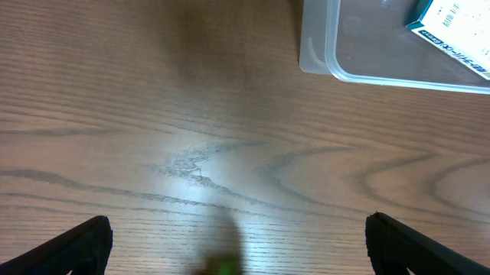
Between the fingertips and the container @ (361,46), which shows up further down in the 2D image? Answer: The fingertips are further down in the 2D image.
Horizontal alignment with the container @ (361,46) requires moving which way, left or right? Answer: Going by the photo, right.
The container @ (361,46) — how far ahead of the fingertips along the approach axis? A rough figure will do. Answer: The container @ (361,46): 21 centimeters.
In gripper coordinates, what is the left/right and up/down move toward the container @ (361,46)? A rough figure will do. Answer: Move the gripper 12 centimeters right and 4 centimeters up.
